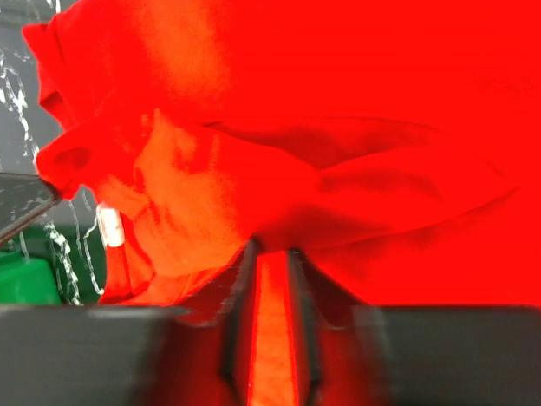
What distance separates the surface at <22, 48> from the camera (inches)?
9.9 in from the camera.
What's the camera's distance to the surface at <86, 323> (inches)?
Roughly 1.3 in from the viewpoint.
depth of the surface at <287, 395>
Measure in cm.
Its depth is about 18.4 cm.
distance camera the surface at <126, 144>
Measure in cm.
About 17.6 cm from the camera.
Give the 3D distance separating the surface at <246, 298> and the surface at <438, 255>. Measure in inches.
About 2.8 in apart.
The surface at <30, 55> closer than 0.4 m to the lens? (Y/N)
Y
